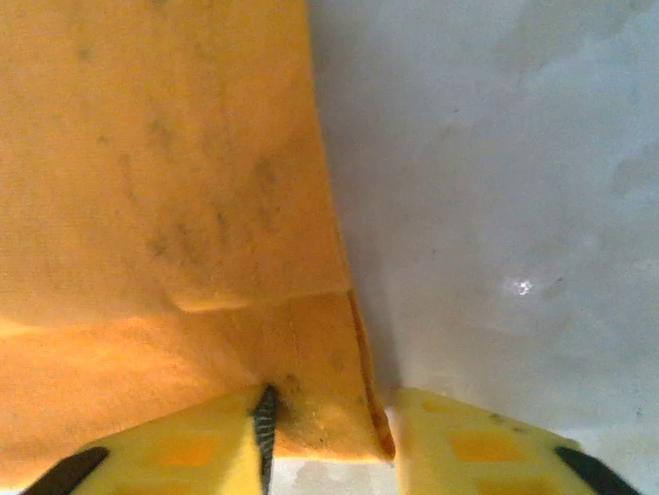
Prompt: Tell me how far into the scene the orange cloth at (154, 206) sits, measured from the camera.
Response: Roughly 0.072m.

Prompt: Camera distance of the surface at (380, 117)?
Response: Roughly 0.067m.

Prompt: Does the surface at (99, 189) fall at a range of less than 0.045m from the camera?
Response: No.

